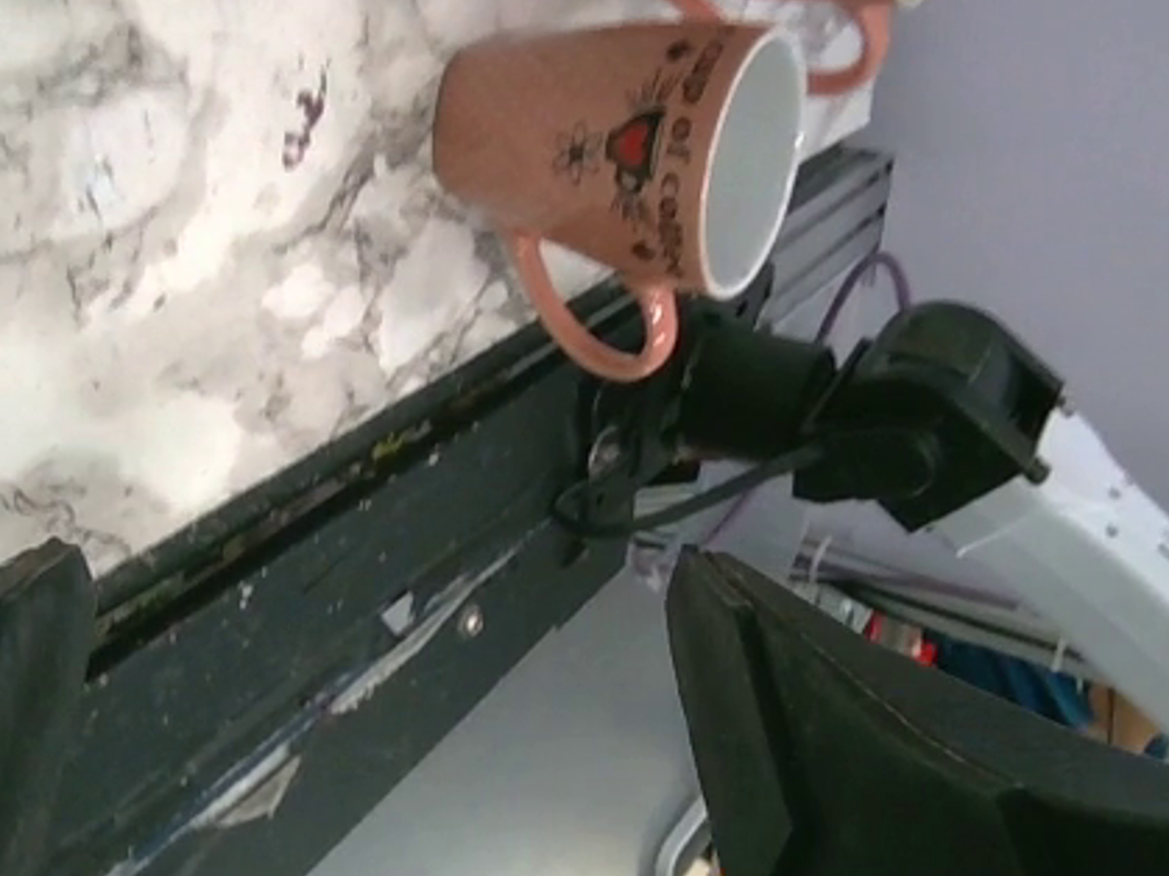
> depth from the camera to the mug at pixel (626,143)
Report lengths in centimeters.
26.8cm
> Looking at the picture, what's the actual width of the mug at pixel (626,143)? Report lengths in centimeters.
9.1cm
